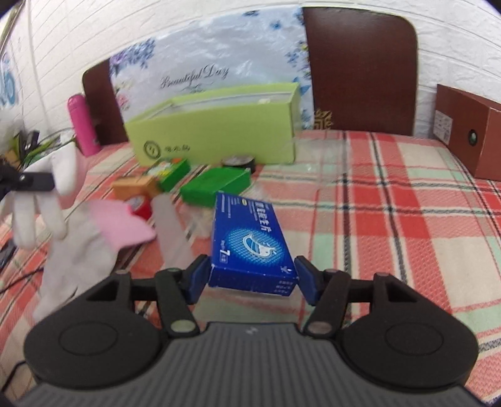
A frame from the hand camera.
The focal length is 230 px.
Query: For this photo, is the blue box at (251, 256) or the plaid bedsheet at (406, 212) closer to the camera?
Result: The blue box is closest.
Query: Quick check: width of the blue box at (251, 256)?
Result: Approximately 4.6 centimeters.
